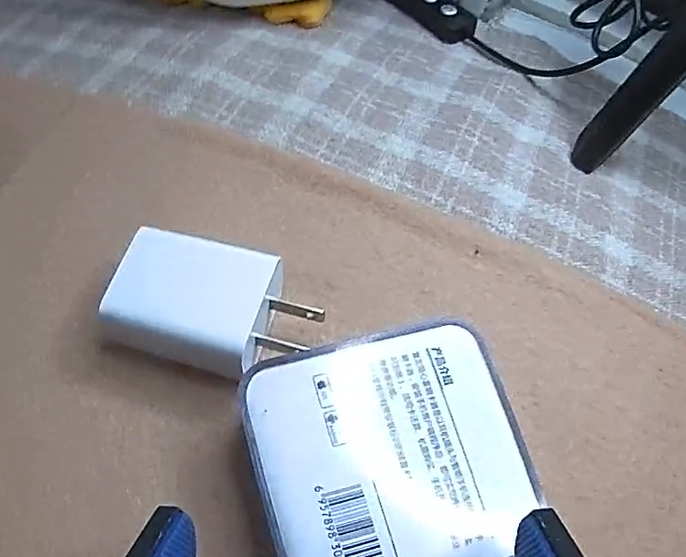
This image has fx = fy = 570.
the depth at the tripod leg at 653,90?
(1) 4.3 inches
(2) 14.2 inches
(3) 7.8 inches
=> 3
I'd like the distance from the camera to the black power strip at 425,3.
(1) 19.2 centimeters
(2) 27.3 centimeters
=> 2
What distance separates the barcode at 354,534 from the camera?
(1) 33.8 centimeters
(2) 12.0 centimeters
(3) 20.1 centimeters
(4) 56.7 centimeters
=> 2
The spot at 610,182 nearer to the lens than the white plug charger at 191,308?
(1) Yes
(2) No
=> 2
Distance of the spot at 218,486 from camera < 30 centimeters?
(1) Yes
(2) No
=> 1
